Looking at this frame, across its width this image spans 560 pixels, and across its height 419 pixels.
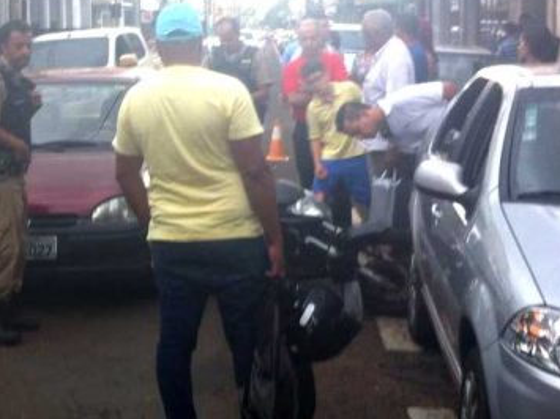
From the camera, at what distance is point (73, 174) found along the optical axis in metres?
7.92

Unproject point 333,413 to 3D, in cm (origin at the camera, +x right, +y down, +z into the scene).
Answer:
(25, 94, 575)

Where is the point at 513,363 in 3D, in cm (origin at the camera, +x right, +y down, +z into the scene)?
(73, 48, 396)

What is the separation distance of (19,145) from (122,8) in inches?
2016

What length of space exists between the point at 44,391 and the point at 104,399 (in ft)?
1.14

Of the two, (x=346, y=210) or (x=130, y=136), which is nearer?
(x=130, y=136)

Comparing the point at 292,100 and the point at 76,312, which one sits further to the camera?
the point at 292,100

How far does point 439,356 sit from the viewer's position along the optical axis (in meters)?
6.75

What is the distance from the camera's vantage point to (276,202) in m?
4.70

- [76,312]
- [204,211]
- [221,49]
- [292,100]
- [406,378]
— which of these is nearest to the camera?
[204,211]

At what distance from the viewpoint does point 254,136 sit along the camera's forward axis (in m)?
4.56

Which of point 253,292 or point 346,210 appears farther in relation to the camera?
point 346,210

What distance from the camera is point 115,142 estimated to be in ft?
15.6

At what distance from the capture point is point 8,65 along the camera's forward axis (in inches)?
271

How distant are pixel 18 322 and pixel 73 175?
1100 millimetres

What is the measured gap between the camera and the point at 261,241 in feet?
15.4

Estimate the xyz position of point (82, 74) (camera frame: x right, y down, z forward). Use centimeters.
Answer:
(-149, -102, 945)

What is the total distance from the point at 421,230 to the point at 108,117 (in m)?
3.42

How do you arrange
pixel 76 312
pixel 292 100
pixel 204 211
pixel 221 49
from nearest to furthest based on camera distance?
pixel 204 211, pixel 76 312, pixel 292 100, pixel 221 49

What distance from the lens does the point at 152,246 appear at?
476 centimetres

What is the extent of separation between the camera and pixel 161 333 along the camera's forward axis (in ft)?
15.7

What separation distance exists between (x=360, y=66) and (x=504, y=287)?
11.5m

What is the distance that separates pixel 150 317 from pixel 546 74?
3.08 m
